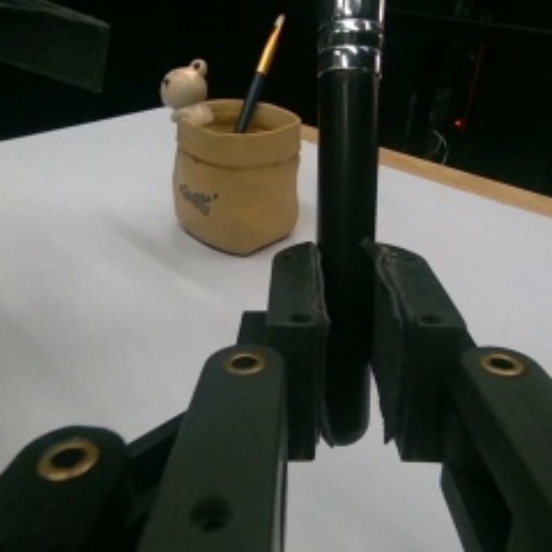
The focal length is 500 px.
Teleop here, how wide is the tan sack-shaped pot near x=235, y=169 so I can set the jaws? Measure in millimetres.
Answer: 76 mm
